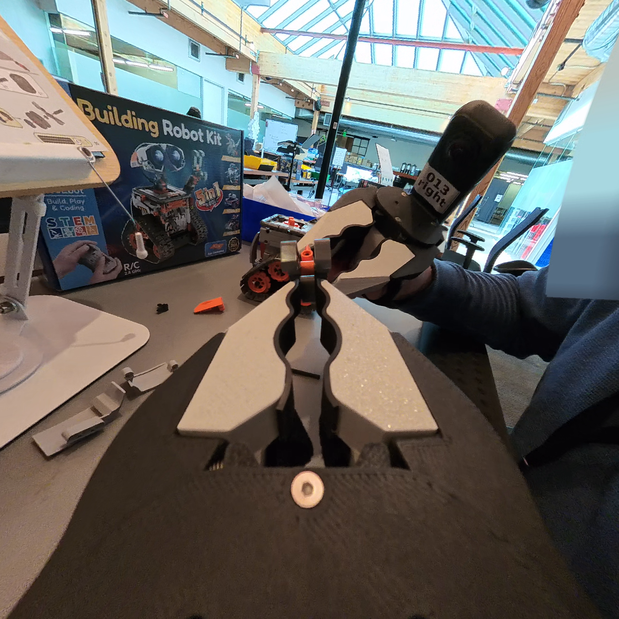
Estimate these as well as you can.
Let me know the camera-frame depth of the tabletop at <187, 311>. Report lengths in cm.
35.7 cm
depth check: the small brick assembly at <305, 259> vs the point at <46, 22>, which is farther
the point at <46, 22>
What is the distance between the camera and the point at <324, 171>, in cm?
156.6 cm
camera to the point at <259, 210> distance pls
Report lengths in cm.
59.9 cm
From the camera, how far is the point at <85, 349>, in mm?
261 mm
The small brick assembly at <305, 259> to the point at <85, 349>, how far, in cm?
26.6 cm
